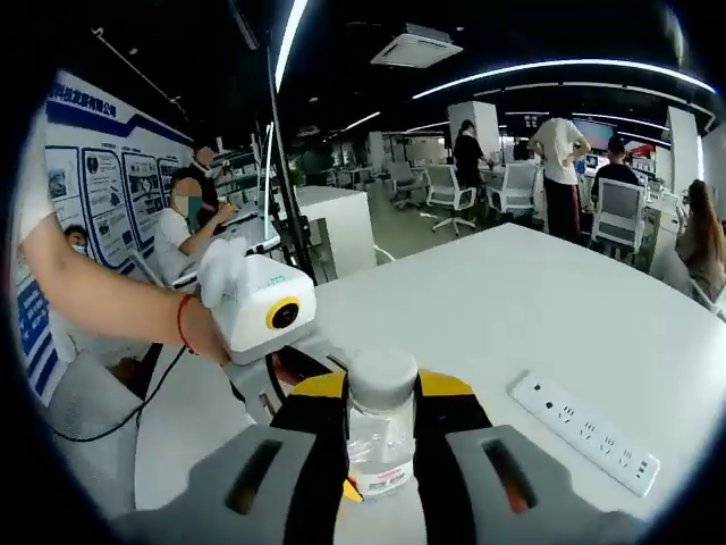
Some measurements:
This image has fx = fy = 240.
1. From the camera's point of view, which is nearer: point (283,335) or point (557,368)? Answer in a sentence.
Of point (283,335) and point (557,368), the shallower in depth is point (283,335).
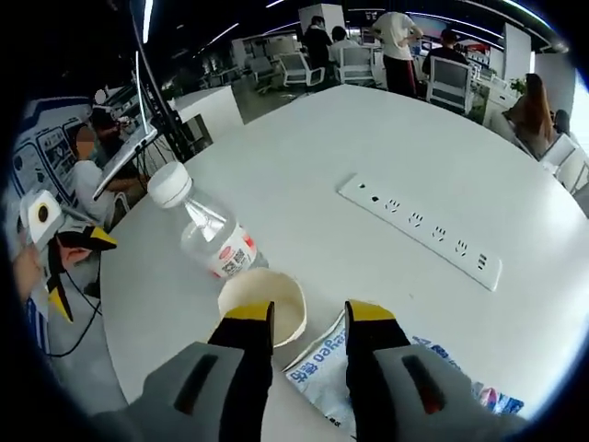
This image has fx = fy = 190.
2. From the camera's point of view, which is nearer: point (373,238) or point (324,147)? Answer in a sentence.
Of point (373,238) and point (324,147), the shallower in depth is point (373,238).
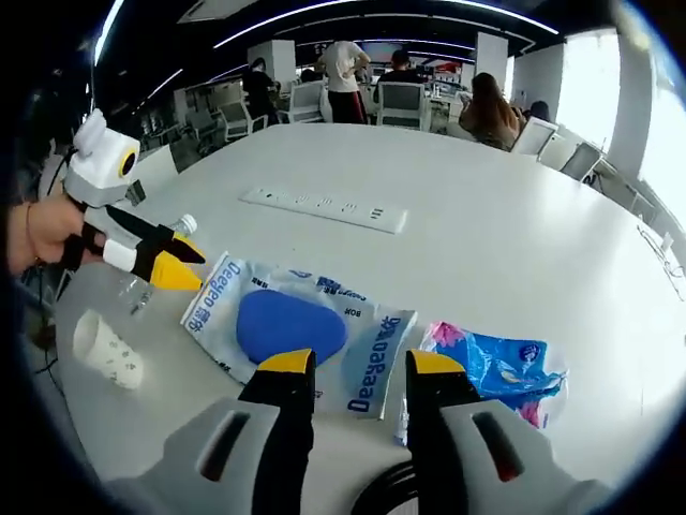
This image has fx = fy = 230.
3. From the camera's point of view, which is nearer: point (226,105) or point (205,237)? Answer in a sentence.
Of point (226,105) and point (205,237), the shallower in depth is point (205,237).
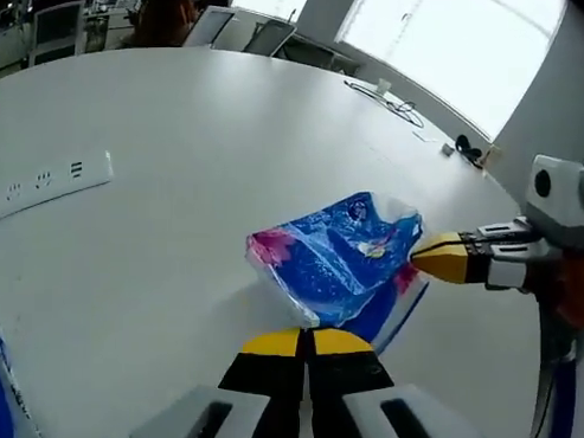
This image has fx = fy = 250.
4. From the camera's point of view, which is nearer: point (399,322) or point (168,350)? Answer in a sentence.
Of point (399,322) and point (168,350), the shallower in depth is point (168,350).
